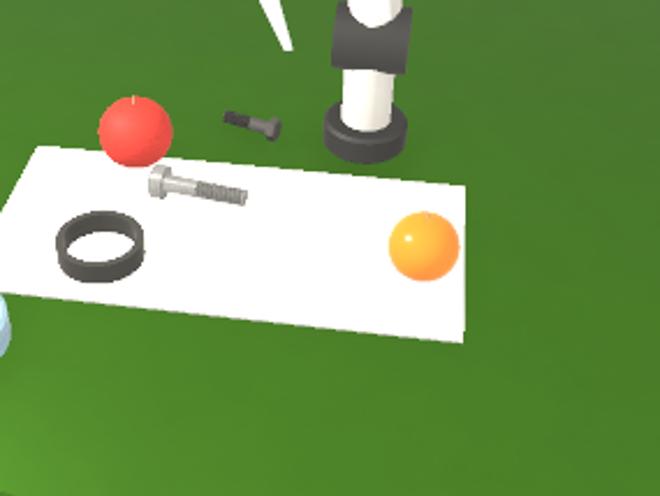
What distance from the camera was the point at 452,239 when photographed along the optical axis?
1081mm

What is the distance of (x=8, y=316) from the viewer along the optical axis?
40.00 inches

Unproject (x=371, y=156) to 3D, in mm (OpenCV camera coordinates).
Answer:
(48, -107, 1259)

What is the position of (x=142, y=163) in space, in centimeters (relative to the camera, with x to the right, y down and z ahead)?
(-21.3, -9.6, 121.1)

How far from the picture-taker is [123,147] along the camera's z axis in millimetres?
1192

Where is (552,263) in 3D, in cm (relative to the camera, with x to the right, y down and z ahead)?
(23.3, 1.6, 115.0)

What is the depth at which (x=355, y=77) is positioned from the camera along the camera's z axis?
1.220 metres

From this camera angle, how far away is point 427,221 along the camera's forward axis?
3.548 ft

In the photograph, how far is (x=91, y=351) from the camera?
40.12 inches

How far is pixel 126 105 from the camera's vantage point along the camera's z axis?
3.939ft

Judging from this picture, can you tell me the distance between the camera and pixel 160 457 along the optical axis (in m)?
0.927

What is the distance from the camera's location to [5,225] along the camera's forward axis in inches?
45.27
